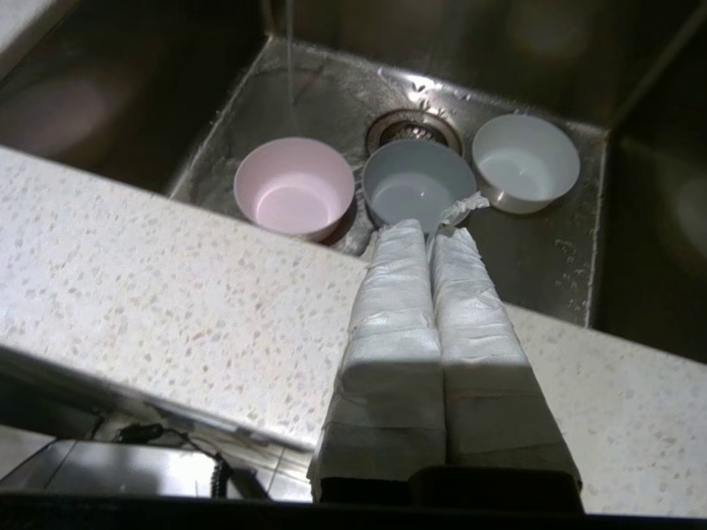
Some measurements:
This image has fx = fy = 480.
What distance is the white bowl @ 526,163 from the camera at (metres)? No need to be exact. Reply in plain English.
About 0.55 meters.
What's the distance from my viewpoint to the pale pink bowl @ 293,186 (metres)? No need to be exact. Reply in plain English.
0.53 meters, roughly.
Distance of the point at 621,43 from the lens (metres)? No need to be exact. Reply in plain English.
I'd say 0.49 meters.
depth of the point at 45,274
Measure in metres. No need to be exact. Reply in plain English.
That's 0.25 meters.
